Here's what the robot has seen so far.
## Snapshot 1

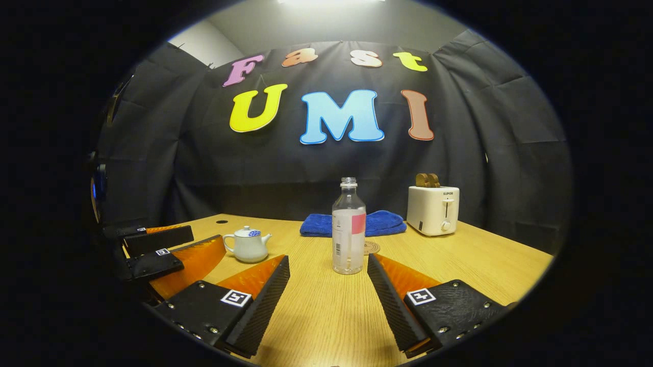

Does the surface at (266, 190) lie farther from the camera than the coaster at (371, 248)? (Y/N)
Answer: Y
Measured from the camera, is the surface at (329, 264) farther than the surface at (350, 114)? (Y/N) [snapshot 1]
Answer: N
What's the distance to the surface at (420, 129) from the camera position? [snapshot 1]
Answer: 63.7 cm
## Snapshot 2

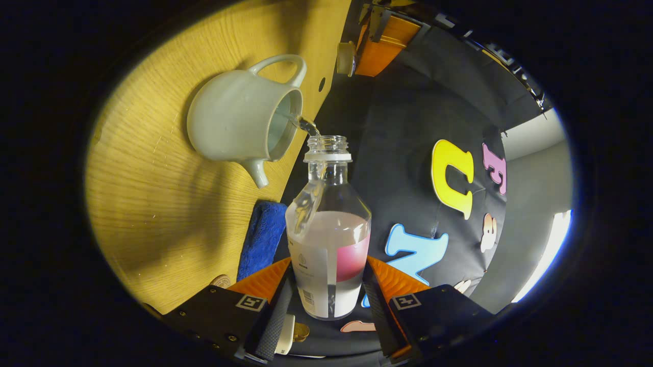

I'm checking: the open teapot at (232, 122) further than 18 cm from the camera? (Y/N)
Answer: N
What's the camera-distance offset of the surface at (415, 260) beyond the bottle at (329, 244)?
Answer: 38.8 cm
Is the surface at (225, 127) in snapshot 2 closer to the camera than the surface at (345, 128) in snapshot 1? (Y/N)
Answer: Y
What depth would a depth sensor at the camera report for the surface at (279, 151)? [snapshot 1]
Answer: 67.7 cm
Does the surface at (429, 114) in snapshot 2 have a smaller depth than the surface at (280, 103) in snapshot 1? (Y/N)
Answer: Y
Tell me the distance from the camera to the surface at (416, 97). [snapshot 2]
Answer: 49.5 cm
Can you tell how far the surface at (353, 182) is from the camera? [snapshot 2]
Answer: 48.0 cm
